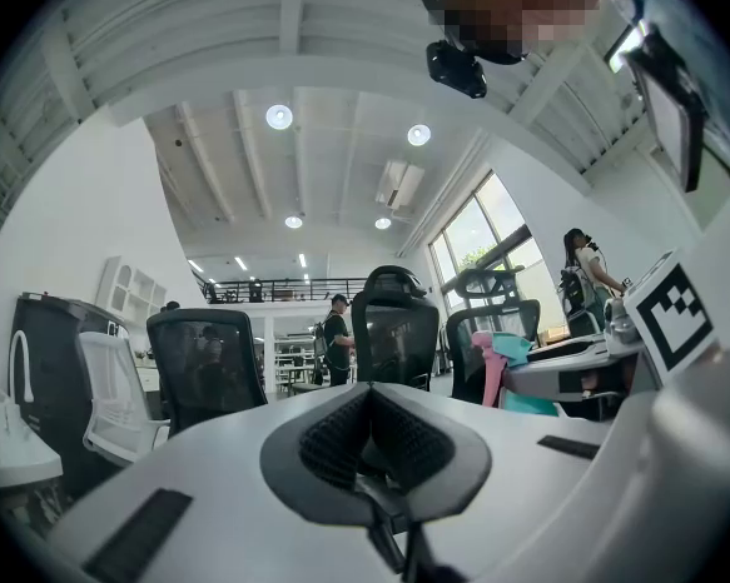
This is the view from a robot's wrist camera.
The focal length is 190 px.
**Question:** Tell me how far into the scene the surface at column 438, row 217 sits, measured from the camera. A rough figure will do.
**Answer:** Around 4.8m

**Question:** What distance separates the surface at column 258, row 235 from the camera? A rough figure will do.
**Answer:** Around 5.8m

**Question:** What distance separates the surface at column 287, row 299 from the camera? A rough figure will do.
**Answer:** Around 5.9m

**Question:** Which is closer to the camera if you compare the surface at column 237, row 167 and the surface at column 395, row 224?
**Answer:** The surface at column 237, row 167

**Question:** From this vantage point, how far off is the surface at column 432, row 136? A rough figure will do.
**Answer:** Around 3.5m

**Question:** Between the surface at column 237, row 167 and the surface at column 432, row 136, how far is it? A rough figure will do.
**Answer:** Around 5.3m

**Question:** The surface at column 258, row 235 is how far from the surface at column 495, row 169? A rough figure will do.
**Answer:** Around 6.9m

